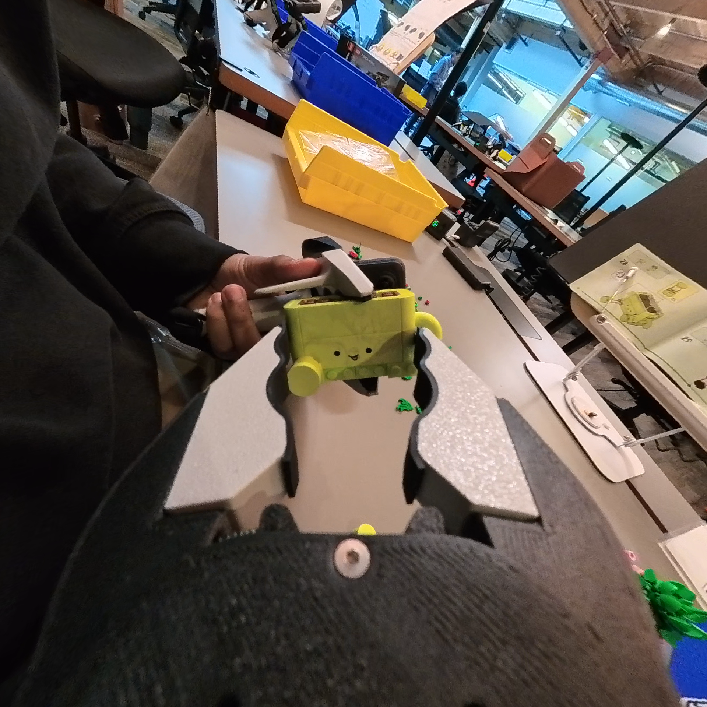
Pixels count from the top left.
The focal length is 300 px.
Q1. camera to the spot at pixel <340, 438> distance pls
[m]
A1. 0.269

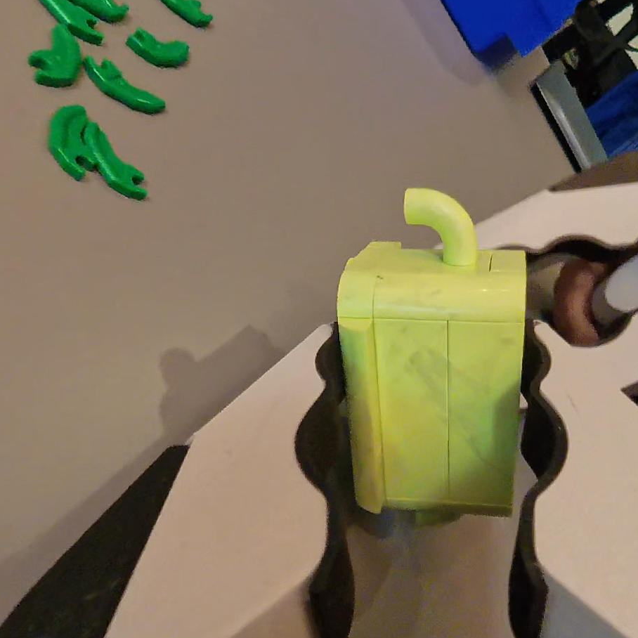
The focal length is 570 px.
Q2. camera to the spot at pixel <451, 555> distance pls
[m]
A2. 0.173

